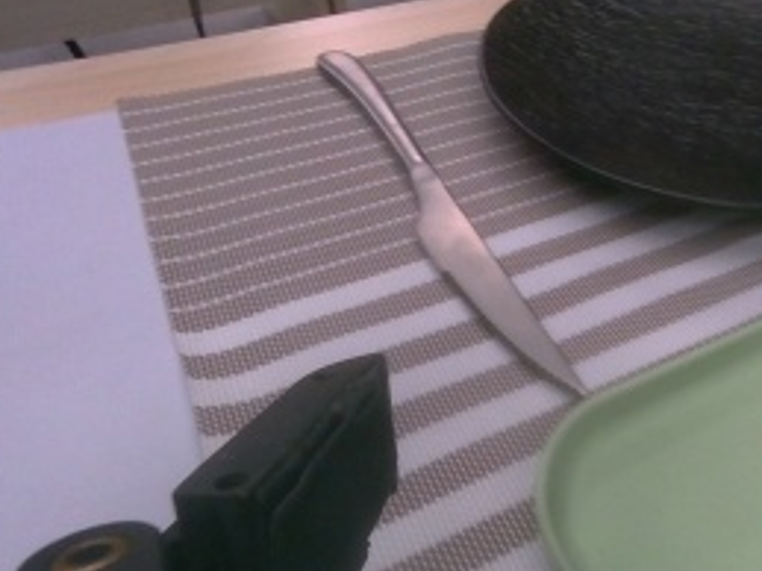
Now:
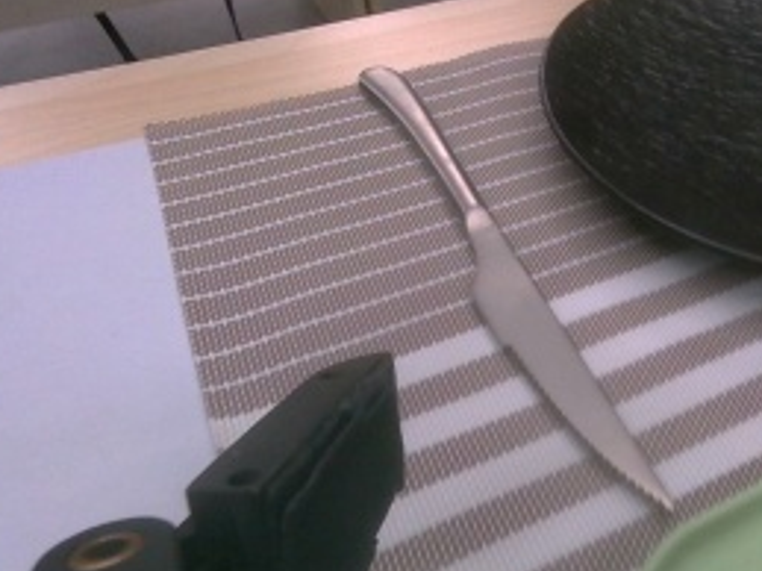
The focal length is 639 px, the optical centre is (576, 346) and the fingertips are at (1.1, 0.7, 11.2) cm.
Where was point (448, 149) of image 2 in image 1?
[396, 117]
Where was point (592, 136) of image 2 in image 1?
[525, 102]
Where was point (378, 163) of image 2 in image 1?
[333, 131]
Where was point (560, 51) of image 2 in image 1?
[498, 33]
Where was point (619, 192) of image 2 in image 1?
[545, 142]
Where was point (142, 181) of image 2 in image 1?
[115, 145]
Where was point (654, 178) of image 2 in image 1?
[581, 135]
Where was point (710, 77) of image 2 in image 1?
[636, 58]
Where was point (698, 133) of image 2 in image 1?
[623, 103]
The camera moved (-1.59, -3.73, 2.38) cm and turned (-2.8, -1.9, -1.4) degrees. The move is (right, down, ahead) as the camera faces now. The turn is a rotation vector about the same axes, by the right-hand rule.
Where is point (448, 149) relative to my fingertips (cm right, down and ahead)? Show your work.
In image 1: (396, 117)
Lens distortion: small
Corrected for the turn = (396, 117) rotated by (2.8, 1.9, 1.4) degrees = (422, 79)
Parallax in y = 79 - 149 = -70 px
Pixels from centre = 79 - 346 = -267 px
Depth = (focal length * move down - pixels from centre * move ahead) / parallax = (639 * (-3.73) - (-267) * 2.38) / (-70) = (-2383.47 - (-635.46)) / (-70) = -1748.01 / (-70) = 25.0 cm
Right of the camera = (x - centre x) * depth / focal length = (448 - 576) * 25.0 / 639 = -5.0 cm
Down from the camera = (y - centre y) * depth / focal length = (149 - 346) * 25.0 / 639 = -7.7 cm
Offset = (right, down, depth) - fingertips = (-5.0, -7.7, 25.0) - (1.1, 0.7, 11.2) = (-6.1, -8.4, 13.8) cm
Would closing now pinch that exact spot? no
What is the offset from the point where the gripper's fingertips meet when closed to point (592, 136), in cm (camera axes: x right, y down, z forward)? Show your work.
In image 1: (525, 102)
Lens distortion: small
Corrected for the turn = (525, 102) rotated by (2.8, 1.9, 1.4) degrees = (552, 65)
Parallax in y = 65 - 136 = -71 px
Pixels from centre = 65 - 346 = -281 px
Depth = (focal length * move down - pixels from centre * move ahead) / parallax = (639 * (-3.73) - (-281) * 2.38) / (-71) = (-2383.47 - (-668.78)) / (-71) = -1714.69 / (-71) = 24.2 cm
Right of the camera = (x - centre x) * depth / focal length = (592 - 576) * 24.2 / 639 = 0.6 cm
Down from the camera = (y - centre y) * depth / focal length = (136 - 346) * 24.2 / 639 = -8.0 cm
Offset = (right, down, depth) - fingertips = (0.6, -8.0, 24.2) - (1.1, 0.7, 11.2) = (-0.5, -8.7, 13.0) cm
Would closing now pinch that exact spot? no
